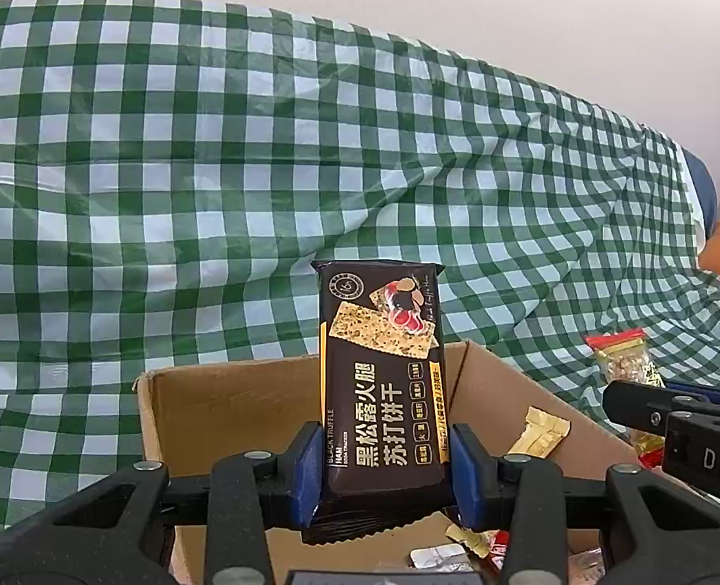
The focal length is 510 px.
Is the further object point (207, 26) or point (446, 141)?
point (446, 141)

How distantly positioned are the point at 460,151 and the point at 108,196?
49.3cm

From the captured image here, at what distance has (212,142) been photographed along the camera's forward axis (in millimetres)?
557

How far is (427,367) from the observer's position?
163mm

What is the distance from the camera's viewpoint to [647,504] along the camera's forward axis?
77 mm

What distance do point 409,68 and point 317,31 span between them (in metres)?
0.149

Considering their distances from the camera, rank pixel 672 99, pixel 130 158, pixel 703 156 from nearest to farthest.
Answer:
pixel 130 158, pixel 672 99, pixel 703 156

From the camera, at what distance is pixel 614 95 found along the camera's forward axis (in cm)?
111.7

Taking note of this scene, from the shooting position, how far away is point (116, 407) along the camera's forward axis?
45.4cm

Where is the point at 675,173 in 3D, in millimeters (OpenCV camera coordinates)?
(821, -323, 1109)

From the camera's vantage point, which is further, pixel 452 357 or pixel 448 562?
pixel 452 357

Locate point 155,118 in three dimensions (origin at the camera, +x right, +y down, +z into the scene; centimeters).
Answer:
(-23.6, -20.1, 52.1)

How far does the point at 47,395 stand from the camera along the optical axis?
1.476 ft

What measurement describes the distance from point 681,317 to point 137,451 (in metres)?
1.101

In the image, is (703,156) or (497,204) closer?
(497,204)

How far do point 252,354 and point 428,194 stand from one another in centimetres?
33.6

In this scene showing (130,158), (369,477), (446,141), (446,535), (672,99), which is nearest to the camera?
(369,477)

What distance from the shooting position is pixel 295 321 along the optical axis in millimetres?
602

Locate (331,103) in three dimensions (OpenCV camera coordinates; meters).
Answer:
(-0.039, -0.245, 0.625)

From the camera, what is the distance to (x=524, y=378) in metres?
0.384

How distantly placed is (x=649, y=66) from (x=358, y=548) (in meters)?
1.448

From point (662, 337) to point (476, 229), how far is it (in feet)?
1.607

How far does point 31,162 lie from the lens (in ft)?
1.473
